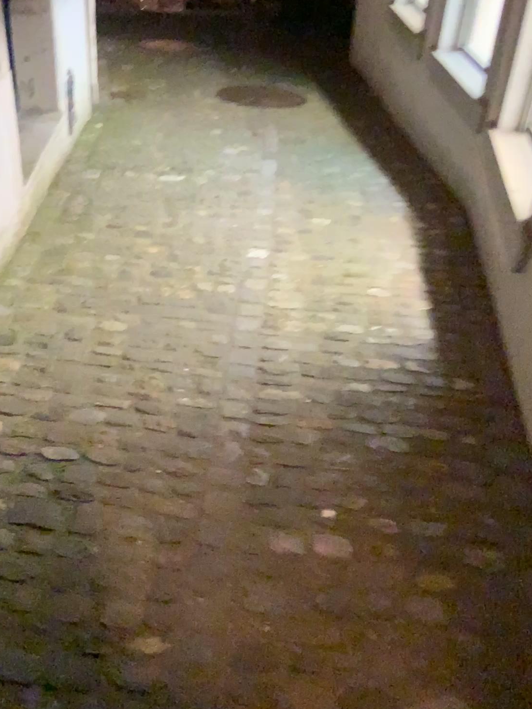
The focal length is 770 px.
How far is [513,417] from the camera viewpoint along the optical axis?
2.20m

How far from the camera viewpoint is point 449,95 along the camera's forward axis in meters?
4.35

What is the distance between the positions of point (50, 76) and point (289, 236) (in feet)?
5.34

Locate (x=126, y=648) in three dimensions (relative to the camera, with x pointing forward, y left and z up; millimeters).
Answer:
(1445, 263, -555)

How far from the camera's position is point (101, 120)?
471 cm

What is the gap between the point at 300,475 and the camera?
1934mm

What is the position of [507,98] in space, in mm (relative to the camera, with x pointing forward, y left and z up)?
(3460, -1080, 1149)

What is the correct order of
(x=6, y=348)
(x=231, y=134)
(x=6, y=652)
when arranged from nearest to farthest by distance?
(x=6, y=652)
(x=6, y=348)
(x=231, y=134)

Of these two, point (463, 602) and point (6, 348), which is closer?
point (463, 602)

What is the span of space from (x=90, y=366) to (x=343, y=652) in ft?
3.88

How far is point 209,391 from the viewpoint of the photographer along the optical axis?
222 centimetres

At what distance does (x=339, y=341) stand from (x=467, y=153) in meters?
1.89

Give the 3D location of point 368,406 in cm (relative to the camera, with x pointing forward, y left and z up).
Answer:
(221, -30, -15)

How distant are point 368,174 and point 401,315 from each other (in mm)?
1658

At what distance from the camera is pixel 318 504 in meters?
1.84

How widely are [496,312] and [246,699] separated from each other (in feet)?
5.91

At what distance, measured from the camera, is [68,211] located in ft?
11.2

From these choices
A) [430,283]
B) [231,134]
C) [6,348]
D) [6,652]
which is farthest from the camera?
[231,134]

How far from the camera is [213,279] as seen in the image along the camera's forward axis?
2.90m

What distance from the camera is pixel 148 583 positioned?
1.59m

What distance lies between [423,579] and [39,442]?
1.00m

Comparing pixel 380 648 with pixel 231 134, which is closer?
pixel 380 648
